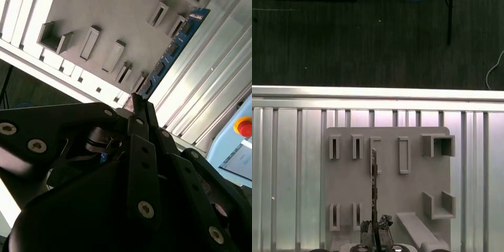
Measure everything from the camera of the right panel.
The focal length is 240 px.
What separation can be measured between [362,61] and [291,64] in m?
0.349

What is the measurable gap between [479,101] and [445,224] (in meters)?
0.220

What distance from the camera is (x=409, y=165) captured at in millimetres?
390

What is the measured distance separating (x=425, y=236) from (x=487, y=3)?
1.413m

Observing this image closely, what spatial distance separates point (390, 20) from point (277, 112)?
1.028 metres

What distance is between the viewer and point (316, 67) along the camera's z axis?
117.7 cm

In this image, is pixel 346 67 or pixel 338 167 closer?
pixel 338 167

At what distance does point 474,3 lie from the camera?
132.9 cm

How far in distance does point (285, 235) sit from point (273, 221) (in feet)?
0.099

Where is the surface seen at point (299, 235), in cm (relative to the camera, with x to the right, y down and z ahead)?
(-12.8, 17.8, 37.9)

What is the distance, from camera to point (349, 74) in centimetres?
119.8

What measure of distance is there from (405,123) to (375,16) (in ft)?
3.259

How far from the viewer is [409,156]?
391 millimetres

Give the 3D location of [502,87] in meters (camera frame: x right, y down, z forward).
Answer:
(0.655, -0.201, 1.325)

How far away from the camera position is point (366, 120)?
0.401 m

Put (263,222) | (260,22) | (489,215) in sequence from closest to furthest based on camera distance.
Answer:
(263,222) < (489,215) < (260,22)

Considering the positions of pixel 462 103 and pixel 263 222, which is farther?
pixel 462 103

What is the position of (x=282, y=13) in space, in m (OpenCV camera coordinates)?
(-0.475, -0.558, 1.165)

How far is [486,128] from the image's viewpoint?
432mm

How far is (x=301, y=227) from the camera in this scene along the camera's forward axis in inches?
14.97

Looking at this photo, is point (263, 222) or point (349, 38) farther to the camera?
point (349, 38)

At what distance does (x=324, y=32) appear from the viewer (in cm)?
119.0

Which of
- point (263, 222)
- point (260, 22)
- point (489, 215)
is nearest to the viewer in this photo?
point (263, 222)
